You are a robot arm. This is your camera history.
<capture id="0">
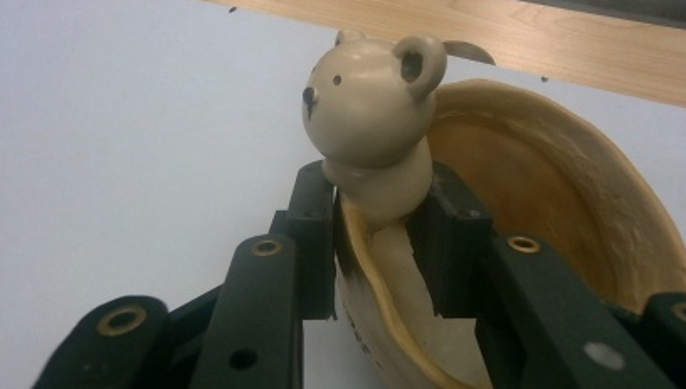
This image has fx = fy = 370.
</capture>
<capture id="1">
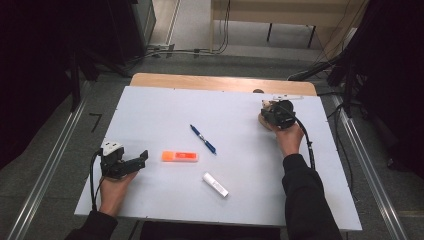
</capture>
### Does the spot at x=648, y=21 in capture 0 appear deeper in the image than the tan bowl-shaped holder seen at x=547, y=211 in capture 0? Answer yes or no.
Yes

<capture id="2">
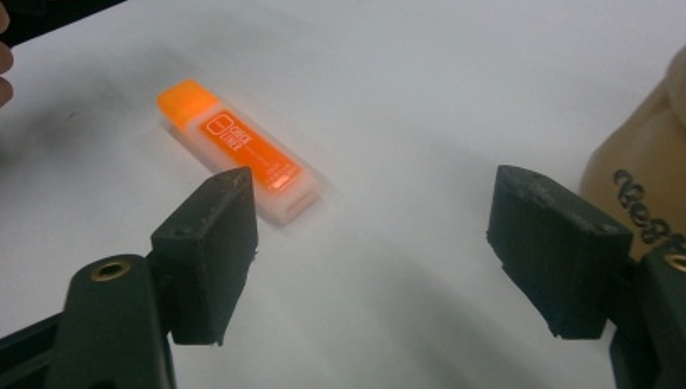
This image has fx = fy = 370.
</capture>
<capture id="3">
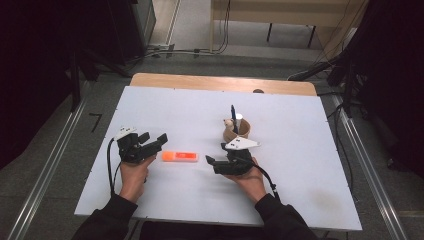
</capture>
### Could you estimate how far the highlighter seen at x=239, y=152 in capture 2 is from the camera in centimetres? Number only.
17.2

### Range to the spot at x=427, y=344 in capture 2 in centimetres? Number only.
12.3

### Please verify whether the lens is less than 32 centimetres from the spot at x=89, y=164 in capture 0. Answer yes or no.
Yes

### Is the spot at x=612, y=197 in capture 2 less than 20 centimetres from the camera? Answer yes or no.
Yes

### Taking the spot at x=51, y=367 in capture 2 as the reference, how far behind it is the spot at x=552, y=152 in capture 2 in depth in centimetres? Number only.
11.7

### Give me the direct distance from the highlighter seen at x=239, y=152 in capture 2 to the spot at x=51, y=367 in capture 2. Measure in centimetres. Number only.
13.1

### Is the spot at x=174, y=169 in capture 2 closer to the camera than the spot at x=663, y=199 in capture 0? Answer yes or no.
No

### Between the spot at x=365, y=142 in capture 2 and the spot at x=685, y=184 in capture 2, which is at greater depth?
spot at x=365, y=142 in capture 2

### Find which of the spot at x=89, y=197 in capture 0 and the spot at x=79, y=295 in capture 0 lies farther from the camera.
spot at x=89, y=197 in capture 0

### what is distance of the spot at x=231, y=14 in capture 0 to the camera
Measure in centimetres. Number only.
24.5

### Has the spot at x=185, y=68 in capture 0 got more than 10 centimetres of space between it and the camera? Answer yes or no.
Yes

